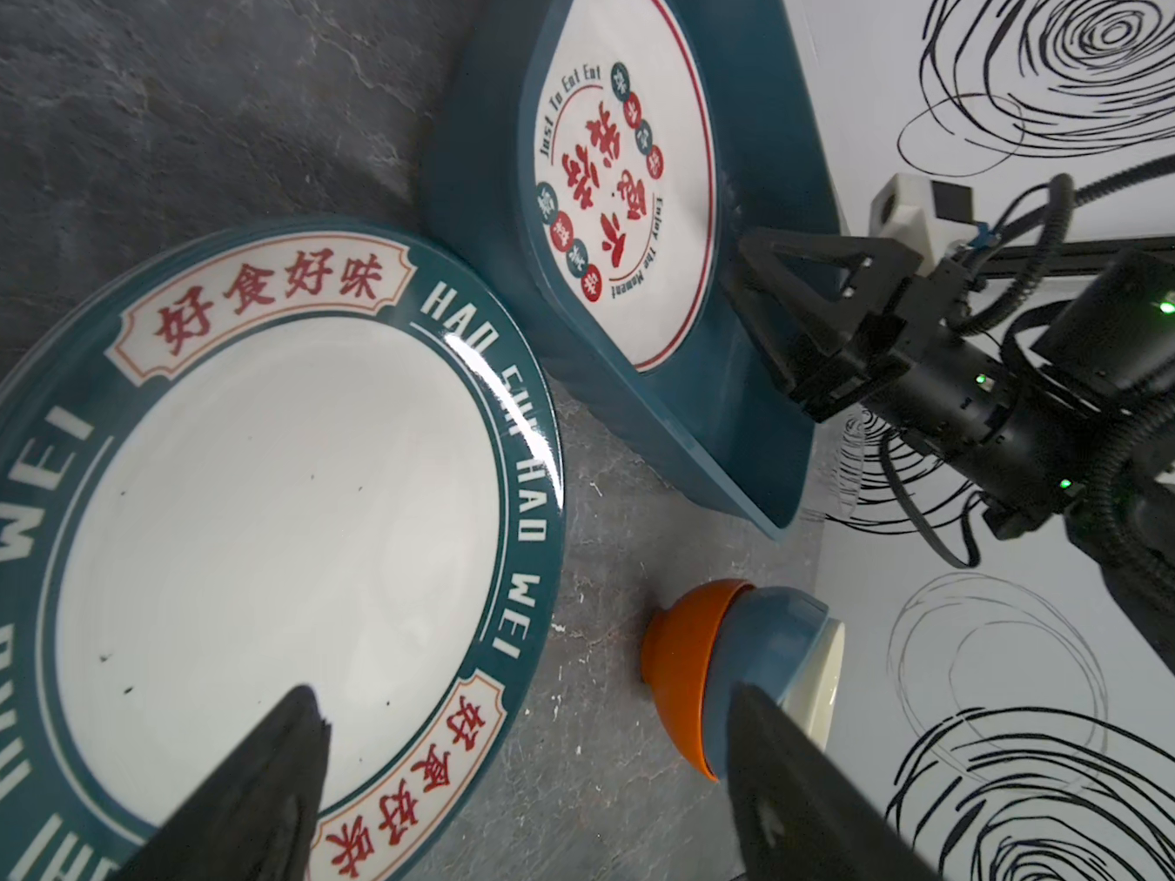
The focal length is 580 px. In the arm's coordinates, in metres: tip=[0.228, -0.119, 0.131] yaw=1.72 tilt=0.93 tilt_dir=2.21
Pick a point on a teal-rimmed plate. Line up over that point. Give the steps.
Teal-rimmed plate: at (258, 534)
Going straight down, the gripper lands at: (225, 550)
Gap right in the picture ~ 0.010 m
Gap up in the picture ~ 0.000 m
Picture right, in the arm's axes = (cos(yaw), sin(yaw)) = (cos(1.72), sin(1.72)) = (-0.149, 0.989)
Picture up, in the arm's axes = (-sin(yaw), cos(yaw)) = (-0.989, -0.149)
Move = gap right * picture right + gap up * picture up = 0.010 * (-0.149, 0.989) + 0.000 * (-0.989, -0.149) = (-0.001, 0.010) m
New position = tip + move = (0.228, -0.119) + (-0.001, 0.010) = (0.227, -0.109) m
Distance to move = sqrt((-0.001)**2 + 0.010**2) = 0.010 m
Lined up already (within 0.02 m)? 0.010 < 0.02, so yes
